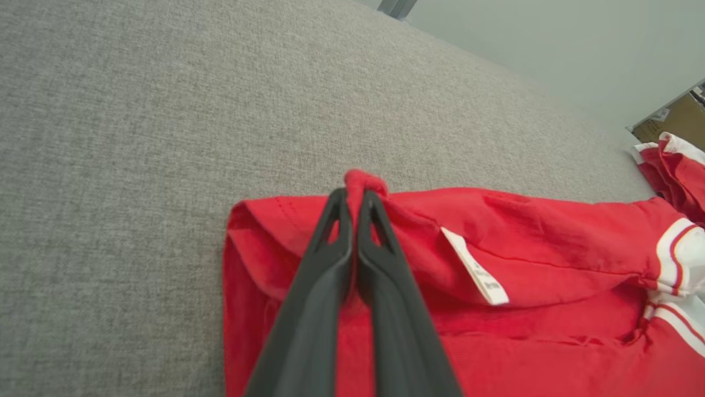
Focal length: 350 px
Taking depth into account, the spot at (197, 130) and the cardboard box at (698, 123) are 1.314 m apart.
In terms of distance to the camera, between the spot at (568, 54) and the cardboard box at (698, 123) the larger belongs to the cardboard box at (698, 123).
The depth at the spot at (55, 209) is 0.111 m.
The Euclidean distance from the spot at (497, 72) to the spot at (595, 372) measures 0.297 m.
Measured from the camera, the spot at (569, 249) sits behind the spot at (244, 166) by 0.044 m.
The range offset of the spot at (595, 372) beyond the spot at (197, 130) is 0.028 m.
The depth of the spot at (497, 72) is 0.372 m.
